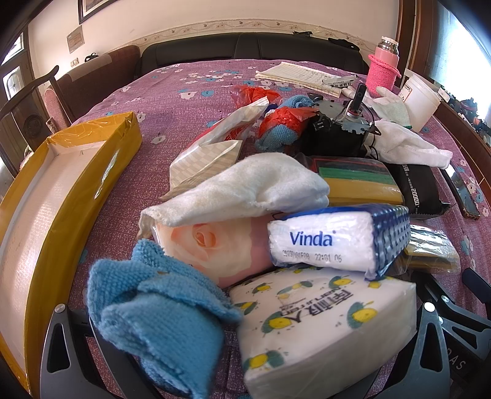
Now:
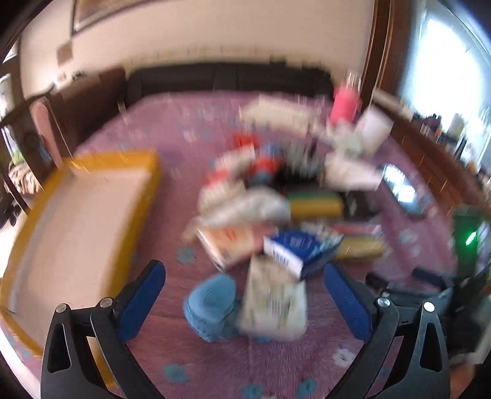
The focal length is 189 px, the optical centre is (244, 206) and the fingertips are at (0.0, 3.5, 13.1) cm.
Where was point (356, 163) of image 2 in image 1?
[413, 133]
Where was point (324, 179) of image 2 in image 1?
[372, 148]
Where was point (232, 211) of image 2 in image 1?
[207, 191]
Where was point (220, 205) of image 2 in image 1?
[192, 179]
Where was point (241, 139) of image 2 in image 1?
[252, 93]
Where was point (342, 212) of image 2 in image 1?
[403, 201]
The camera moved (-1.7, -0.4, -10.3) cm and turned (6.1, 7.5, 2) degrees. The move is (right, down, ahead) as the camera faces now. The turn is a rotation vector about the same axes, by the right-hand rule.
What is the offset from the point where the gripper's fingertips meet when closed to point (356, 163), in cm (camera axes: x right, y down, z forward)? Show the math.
Match in image 1: (413, 133)
Lens distortion: too large to triangulate
Depth by eye: about 28.0 cm
Right of the camera: about 19.3 cm
Down from the camera: about -7.4 cm
Offset = (right, down, depth) - fingertips = (19.3, -7.4, 28.0) - (0.0, 3.5, 13.1) = (19.3, -10.9, 14.9) cm
Would closing now pinch that exact spot? no
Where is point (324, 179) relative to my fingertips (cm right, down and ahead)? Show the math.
Match in image 1: (372, 148)
Lens distortion: too large to triangulate
Depth by eye: about 29.0 cm
Right of the camera: about 13.1 cm
Down from the camera: about -4.5 cm
Offset = (right, down, depth) - fingertips = (13.1, -4.5, 29.0) - (0.0, 3.5, 13.1) = (13.1, -8.0, 15.9) cm
Would closing now pinch that exact spot? no
